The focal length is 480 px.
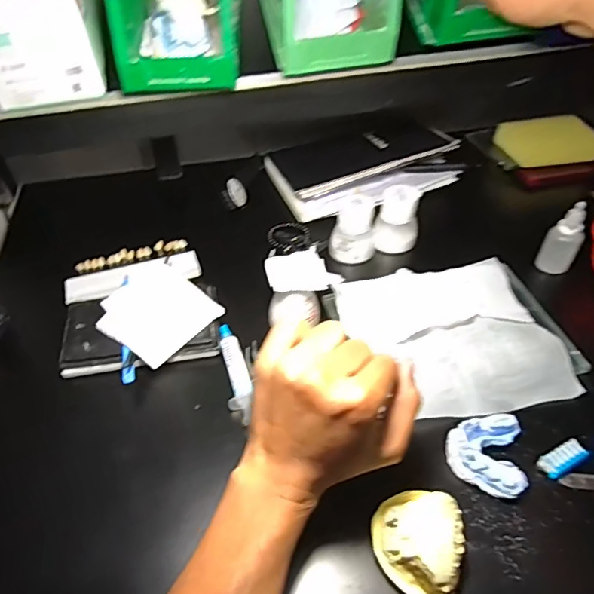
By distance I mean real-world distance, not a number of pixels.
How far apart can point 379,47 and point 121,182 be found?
40.9 cm

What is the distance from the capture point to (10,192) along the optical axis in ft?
2.18

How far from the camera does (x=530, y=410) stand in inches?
16.68

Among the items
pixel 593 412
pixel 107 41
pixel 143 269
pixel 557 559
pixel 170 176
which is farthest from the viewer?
pixel 170 176

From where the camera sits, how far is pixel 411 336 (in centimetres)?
46.2

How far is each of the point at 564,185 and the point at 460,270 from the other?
0.25 m

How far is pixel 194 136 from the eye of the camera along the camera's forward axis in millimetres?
715

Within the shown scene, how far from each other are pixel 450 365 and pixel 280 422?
214 millimetres

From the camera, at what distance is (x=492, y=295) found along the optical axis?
0.51 meters

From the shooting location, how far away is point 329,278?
456mm

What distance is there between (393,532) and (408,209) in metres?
0.35

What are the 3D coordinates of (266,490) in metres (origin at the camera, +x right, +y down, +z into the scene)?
(-0.020, 0.119, 0.283)

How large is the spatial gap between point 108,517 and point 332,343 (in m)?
0.54

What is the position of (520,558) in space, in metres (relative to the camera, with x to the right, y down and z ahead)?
(0.154, 0.184, 0.333)

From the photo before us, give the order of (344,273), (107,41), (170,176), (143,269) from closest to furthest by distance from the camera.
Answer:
(107,41) → (143,269) → (344,273) → (170,176)

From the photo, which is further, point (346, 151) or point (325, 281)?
point (346, 151)

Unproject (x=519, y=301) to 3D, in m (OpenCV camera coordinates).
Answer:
(0.220, 0.008, 0.516)

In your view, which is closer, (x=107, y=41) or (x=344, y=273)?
(x=107, y=41)

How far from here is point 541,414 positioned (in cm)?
42.0

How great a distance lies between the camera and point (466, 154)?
0.74 m

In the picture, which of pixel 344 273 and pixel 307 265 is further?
pixel 344 273

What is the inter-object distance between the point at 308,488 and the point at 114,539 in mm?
499

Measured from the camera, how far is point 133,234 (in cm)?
72.0
